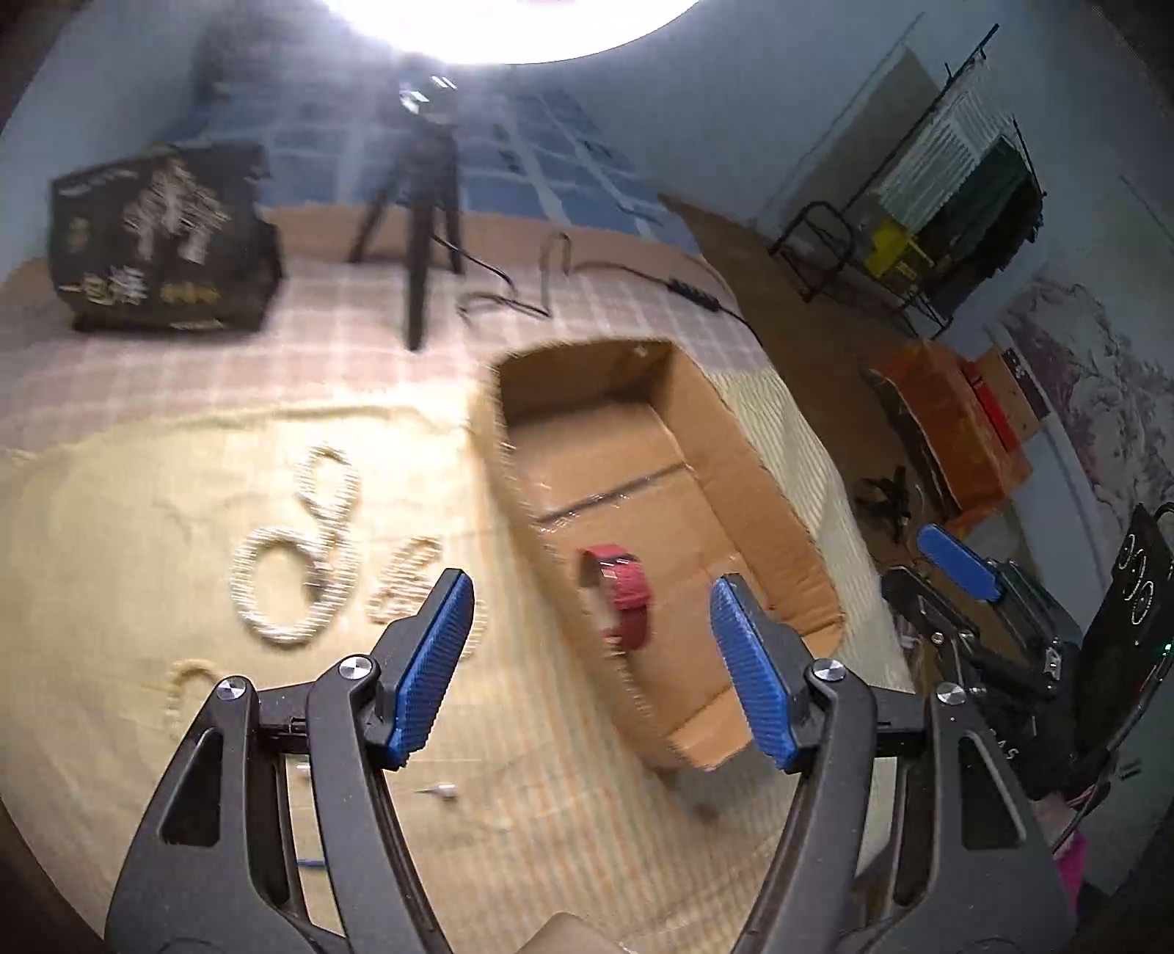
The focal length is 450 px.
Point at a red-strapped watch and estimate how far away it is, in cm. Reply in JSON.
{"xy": [609, 571], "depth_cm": 22.9}
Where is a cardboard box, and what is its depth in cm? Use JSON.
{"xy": [605, 442], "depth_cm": 34.2}
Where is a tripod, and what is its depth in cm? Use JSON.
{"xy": [425, 170], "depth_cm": 24.9}
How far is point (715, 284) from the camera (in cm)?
59.7
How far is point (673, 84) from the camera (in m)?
1.190
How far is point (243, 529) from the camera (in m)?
0.207
